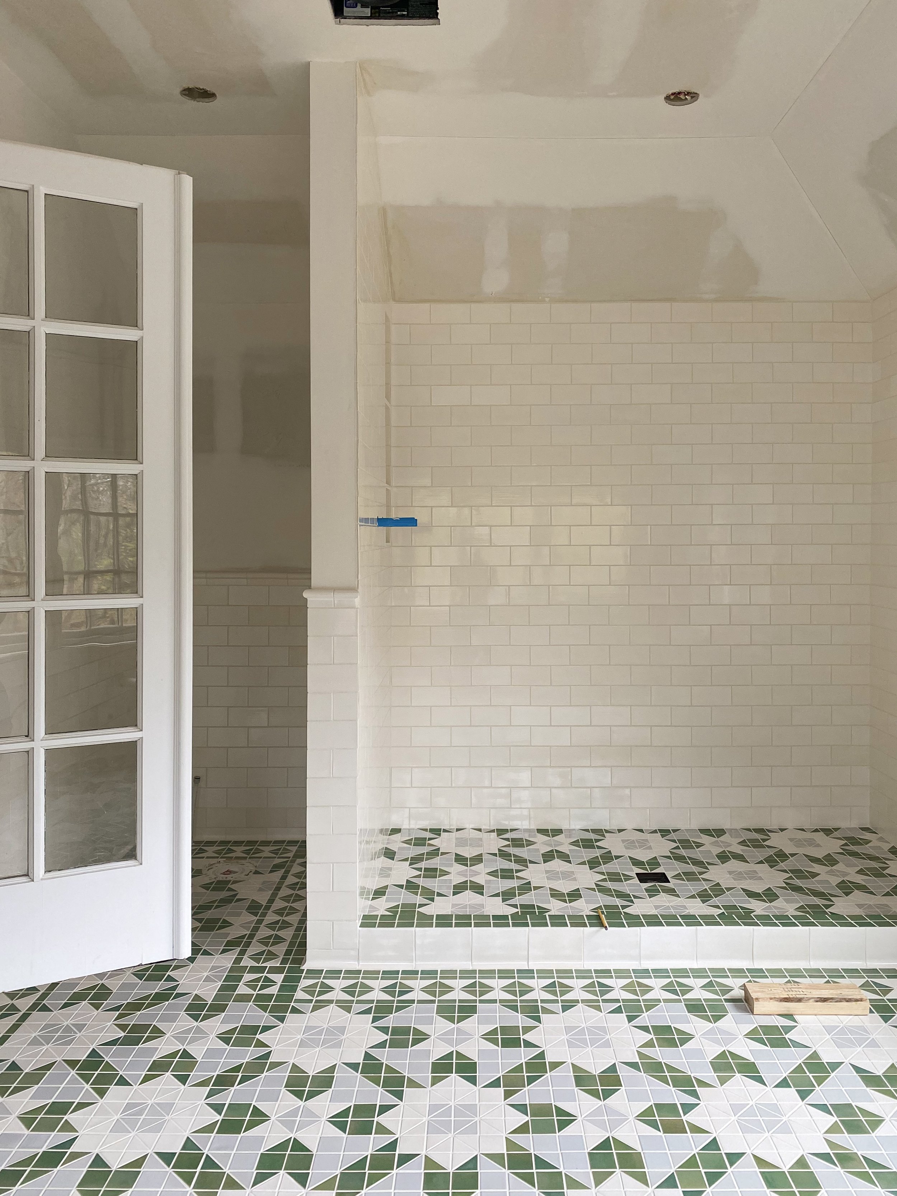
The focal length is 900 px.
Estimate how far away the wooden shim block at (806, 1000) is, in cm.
269.7
